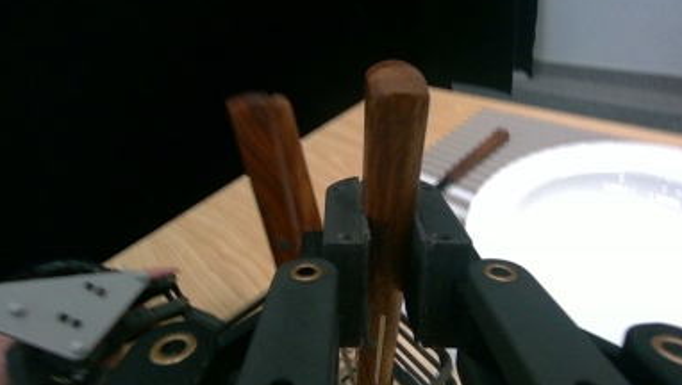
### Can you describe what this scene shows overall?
A black gripper is working over a light wooden table, with brown wooden handles in front of it. To the right, a white plate sits on a grey placemat, with another wooden-handled item lying beside it. The background is dark on the left and grey on the right.

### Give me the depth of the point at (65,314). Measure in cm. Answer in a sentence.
The camera is separated from the point at (65,314) by 21.4 centimetres.

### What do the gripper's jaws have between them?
The jaws are closed around an upright brown wooden handle.

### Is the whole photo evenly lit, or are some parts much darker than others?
It is uneven, with the upper left almost black and the plate on the right very bright.

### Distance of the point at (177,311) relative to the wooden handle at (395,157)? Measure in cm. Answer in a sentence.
The straight-line distance between the wooden handle at (395,157) and the point at (177,311) is 27.7 centimetres.

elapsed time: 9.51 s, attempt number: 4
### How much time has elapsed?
9.51 s

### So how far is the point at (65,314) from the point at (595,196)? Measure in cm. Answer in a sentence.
Between the point at (65,314) and the point at (595,196), the distance is 38.8 centimetres.

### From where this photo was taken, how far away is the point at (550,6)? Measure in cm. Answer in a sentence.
The camera is separated from the point at (550,6) by 163.7 centimetres.

